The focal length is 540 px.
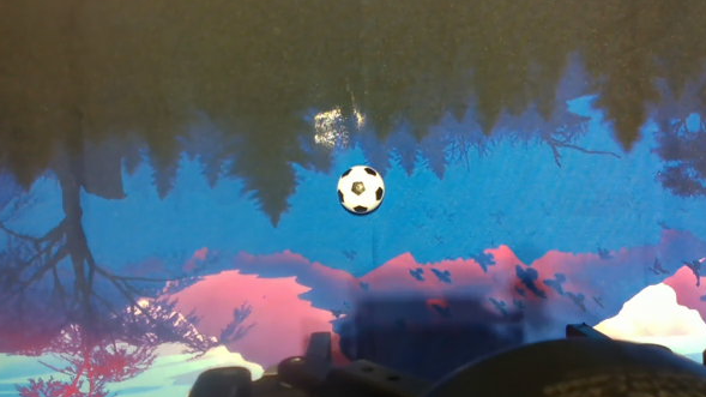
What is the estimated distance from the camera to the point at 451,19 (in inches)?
16.77

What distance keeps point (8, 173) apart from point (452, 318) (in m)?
0.367

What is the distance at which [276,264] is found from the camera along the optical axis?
42.7 centimetres

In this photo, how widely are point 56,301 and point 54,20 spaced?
219 mm

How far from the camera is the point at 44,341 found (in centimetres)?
42.9

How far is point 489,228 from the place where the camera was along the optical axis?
42.7 cm

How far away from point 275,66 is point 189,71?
67 mm

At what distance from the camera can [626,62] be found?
0.426 m

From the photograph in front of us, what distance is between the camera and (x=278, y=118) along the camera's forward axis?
42.7cm

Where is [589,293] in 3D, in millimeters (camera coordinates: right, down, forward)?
(186, 75, 427)

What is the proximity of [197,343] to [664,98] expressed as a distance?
41.4 centimetres

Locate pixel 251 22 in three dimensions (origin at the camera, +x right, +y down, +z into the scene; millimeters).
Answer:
(-79, -137, 425)

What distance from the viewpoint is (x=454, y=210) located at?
427mm

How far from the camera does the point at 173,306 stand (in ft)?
1.405

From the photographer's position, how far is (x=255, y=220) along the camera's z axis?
427mm

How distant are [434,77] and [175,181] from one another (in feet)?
0.720

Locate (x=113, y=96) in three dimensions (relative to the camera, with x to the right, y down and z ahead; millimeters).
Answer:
(-187, -80, 427)

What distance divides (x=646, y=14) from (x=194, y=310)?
16.64 inches
